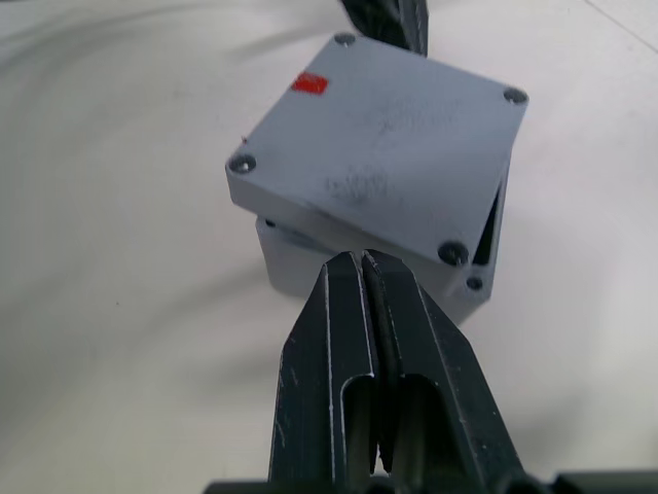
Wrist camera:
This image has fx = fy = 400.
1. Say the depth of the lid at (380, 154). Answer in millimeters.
Around 110 millimeters.
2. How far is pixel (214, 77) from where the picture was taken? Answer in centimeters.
Around 20.3 centimeters.
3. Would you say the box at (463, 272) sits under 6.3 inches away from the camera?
Yes.
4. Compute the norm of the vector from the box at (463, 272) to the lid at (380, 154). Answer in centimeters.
Around 3.9 centimeters.
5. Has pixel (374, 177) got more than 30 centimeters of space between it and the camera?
No.
